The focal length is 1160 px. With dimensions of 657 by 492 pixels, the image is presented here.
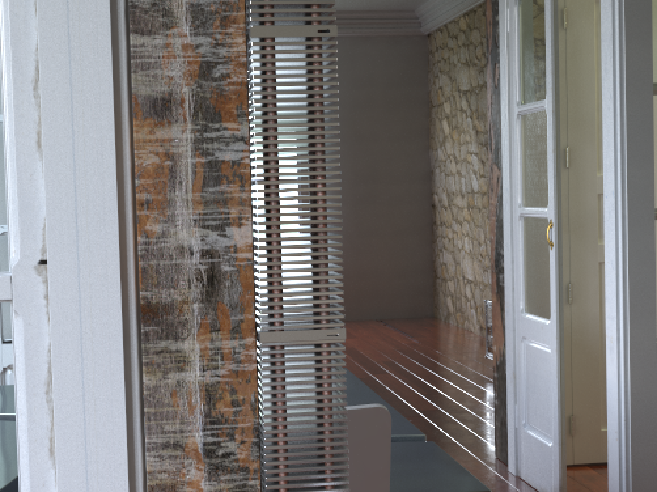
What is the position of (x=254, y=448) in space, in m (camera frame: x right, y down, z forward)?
(-0.10, 0.27, 1.54)

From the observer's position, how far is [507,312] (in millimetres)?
5147

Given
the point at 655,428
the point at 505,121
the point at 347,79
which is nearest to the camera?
the point at 655,428

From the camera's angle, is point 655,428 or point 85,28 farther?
point 655,428

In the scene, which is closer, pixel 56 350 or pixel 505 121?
pixel 56 350

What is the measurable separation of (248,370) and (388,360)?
720cm

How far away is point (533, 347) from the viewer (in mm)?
4884

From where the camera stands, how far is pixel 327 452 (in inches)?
60.5

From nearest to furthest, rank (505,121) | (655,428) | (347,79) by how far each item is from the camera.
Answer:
1. (655,428)
2. (505,121)
3. (347,79)

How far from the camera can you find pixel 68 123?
1500mm

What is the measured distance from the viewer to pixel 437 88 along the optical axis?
11131mm

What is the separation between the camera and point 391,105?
1142 centimetres

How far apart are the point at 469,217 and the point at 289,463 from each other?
8.81m

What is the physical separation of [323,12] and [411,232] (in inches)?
395

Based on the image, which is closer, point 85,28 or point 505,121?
point 85,28

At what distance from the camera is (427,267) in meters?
11.5

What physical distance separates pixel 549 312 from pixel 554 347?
6.5 inches

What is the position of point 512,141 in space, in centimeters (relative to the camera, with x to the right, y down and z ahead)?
(79, -45, 502)

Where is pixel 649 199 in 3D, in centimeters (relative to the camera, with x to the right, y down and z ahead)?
(108, -16, 393)

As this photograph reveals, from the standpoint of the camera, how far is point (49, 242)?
150 centimetres

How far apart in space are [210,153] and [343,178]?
9.87m

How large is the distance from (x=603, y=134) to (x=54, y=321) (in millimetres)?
2858

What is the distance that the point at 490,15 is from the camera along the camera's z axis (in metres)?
5.33
